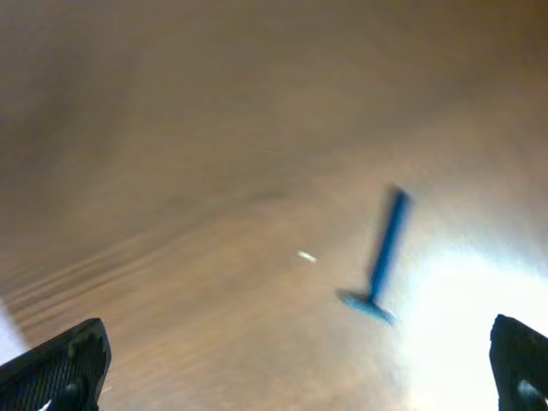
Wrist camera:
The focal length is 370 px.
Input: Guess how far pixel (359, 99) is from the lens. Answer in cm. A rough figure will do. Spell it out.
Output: Thirty-four centimetres
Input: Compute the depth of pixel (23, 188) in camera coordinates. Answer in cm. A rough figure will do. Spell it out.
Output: Thirty-four centimetres
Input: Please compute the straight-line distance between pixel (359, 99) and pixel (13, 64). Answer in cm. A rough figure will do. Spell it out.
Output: Thirty-one centimetres
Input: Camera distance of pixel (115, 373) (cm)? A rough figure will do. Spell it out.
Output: Thirty-four centimetres
